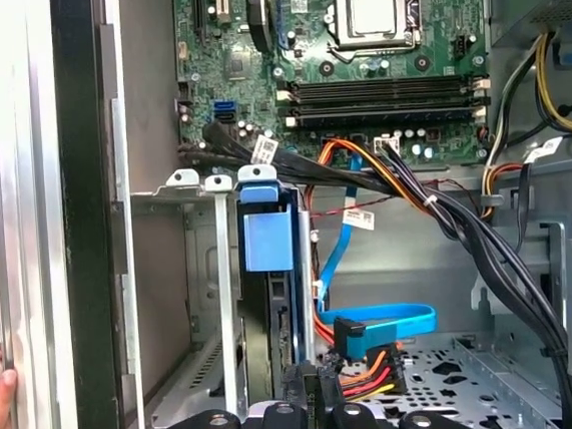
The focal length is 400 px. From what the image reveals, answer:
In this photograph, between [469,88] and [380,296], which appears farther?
[380,296]

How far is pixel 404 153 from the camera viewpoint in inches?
12.36

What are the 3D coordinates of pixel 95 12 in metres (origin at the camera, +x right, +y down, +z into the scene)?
(-0.080, -0.084, 0.167)

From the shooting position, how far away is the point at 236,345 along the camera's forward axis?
18.7 cm

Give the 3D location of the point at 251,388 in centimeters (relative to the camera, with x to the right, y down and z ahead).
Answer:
(-1.6, 8.2, 18.5)

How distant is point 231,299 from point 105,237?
62 mm

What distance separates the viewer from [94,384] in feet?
0.545

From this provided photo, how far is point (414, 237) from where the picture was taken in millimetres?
332

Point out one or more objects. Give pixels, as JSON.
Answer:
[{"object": "red-yellow-black power plug", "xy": [394, 375]}]

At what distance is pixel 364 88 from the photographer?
310 mm

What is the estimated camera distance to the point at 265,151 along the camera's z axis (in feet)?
0.815

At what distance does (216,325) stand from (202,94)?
7.48 inches

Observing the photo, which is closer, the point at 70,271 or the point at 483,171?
the point at 70,271

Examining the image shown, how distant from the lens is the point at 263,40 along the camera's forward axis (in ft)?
0.893

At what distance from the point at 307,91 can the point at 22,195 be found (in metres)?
0.264

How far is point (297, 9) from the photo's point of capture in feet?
1.042

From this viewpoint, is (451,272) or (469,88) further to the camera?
(451,272)

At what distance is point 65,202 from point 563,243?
0.259 m
